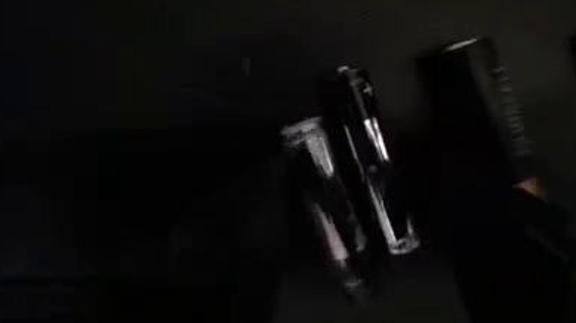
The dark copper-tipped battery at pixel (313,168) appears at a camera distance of 0.11 m.
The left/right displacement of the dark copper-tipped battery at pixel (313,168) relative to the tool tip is 0.01 m left.
